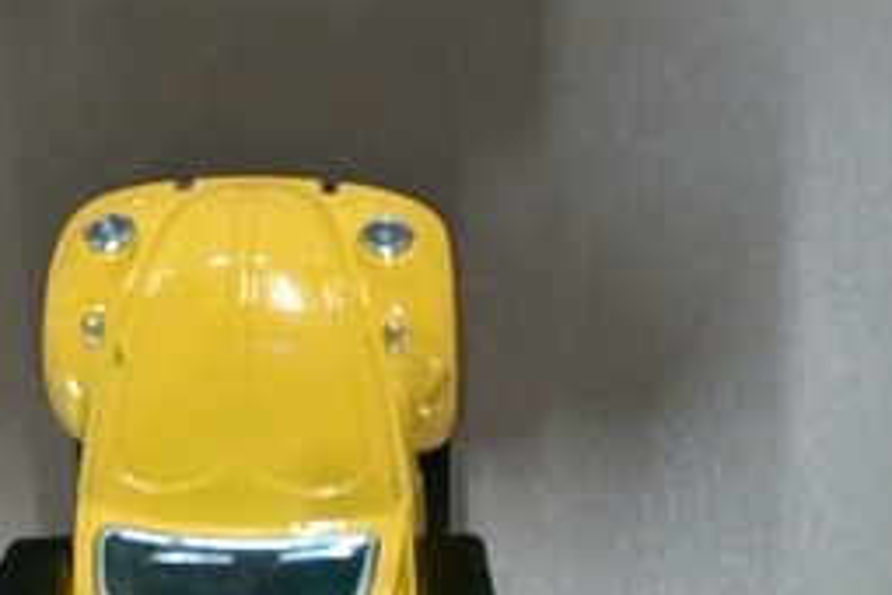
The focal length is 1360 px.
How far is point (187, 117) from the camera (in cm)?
16.6
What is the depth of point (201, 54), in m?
0.17
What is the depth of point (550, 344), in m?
0.17
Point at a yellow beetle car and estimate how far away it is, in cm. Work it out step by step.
Location: (246, 330)
Opposite edges: (75, 559), (414, 559)
Span in the image = 414 - 75 = 339 px
Physical span: about 3.4 cm
Distance = focal length * physical span / span in the image = 1360 * 3.4 / 339 = 13.6 cm
